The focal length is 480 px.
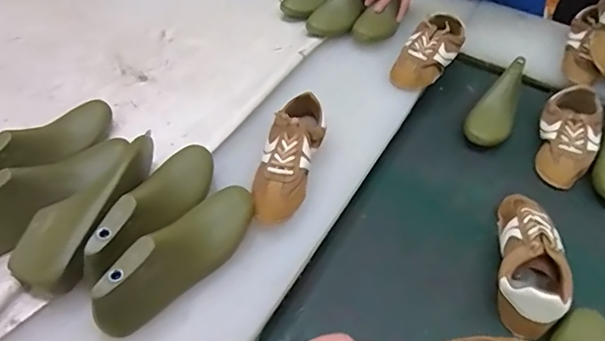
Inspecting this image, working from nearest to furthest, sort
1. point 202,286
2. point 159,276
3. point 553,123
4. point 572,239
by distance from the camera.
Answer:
point 159,276, point 202,286, point 572,239, point 553,123

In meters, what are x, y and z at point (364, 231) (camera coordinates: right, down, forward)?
(0.097, 0.096, 0.767)

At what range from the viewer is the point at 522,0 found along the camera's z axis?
126.5 centimetres

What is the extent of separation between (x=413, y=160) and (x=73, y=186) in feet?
1.854

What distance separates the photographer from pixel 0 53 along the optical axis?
938mm

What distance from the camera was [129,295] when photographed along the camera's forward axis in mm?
537

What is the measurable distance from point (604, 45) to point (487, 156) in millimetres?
362

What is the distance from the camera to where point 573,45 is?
1.059 metres

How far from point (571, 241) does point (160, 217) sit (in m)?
0.656

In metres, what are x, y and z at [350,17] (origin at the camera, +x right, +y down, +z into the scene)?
(0.106, -0.339, 1.065)

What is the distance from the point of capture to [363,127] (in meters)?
0.860

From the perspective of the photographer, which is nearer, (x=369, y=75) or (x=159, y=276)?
(x=159, y=276)

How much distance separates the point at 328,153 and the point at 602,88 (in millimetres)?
633

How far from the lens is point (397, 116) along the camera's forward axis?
0.906 meters

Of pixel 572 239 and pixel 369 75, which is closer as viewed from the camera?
pixel 572 239

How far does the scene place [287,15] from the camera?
1.082 meters

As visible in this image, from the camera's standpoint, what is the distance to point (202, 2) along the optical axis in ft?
3.818

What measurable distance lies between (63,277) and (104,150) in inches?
8.64

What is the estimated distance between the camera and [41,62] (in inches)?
36.39

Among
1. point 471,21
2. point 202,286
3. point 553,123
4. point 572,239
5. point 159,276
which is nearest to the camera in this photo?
point 159,276

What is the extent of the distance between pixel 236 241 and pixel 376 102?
16.56 inches

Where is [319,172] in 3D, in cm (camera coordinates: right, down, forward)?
(2.7, 0.3, 74.7)
